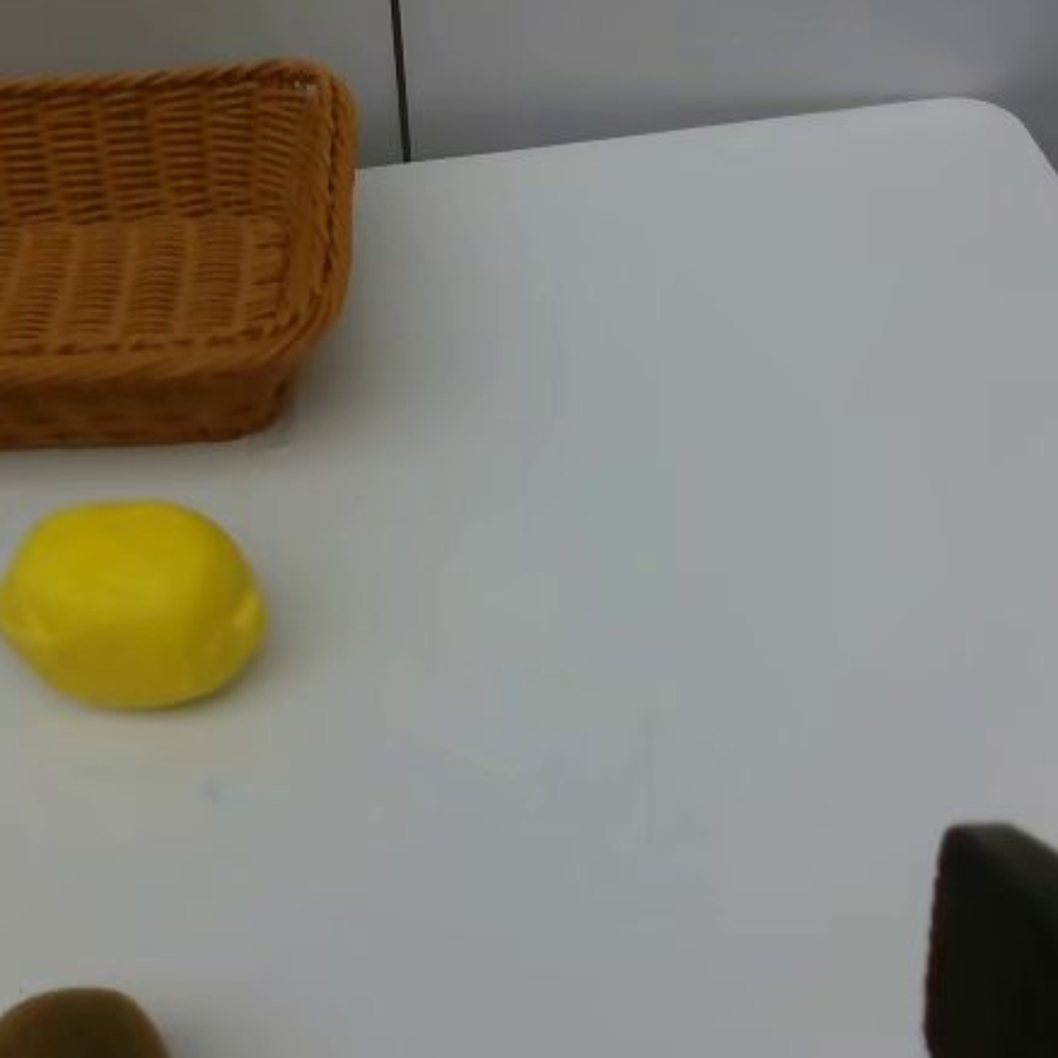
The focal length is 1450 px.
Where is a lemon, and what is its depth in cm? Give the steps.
Location: (129, 600)
Endpoints: (129, 503), (129, 706)
Size in the image = 706 - 503 = 203 px
True size ≈ 6.4 cm
Depth = focal length × true size / size in the image = 1450 × 6.4 / 203 = 45.7 cm
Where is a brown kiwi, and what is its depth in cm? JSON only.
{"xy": [73, 1051], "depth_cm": 34.6}
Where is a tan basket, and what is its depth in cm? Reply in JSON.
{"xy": [54, 262], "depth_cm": 63.4}
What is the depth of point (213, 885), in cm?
42.7
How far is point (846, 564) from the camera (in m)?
0.488
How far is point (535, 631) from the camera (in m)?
0.479
